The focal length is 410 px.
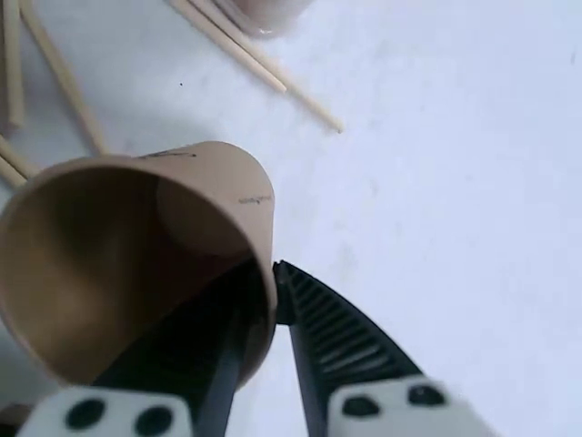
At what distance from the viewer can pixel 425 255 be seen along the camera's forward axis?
0.803 feet

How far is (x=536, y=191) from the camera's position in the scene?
0.271 metres

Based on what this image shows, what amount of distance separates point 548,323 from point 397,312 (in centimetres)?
11.8

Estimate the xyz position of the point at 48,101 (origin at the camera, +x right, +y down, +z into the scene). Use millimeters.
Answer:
(-110, -51, 179)

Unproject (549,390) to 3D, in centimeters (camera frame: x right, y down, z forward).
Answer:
(17.0, 11.7, 28.0)

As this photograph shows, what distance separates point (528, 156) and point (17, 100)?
0.935 feet

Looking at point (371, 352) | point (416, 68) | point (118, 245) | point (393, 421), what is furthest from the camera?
point (416, 68)

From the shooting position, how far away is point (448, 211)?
0.250m

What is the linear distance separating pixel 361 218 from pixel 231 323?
0.458 ft

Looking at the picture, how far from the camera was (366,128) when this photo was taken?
0.230m

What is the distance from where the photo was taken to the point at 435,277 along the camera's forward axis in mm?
248

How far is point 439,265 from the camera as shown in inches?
9.78

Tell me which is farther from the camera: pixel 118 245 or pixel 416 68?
pixel 416 68

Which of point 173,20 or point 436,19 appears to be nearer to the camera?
point 173,20

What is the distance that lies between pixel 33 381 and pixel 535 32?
1.125ft

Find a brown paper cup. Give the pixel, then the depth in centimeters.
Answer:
(118,255), 15.4 centimeters

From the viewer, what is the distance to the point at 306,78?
0.218 m

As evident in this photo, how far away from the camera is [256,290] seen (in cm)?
12.1
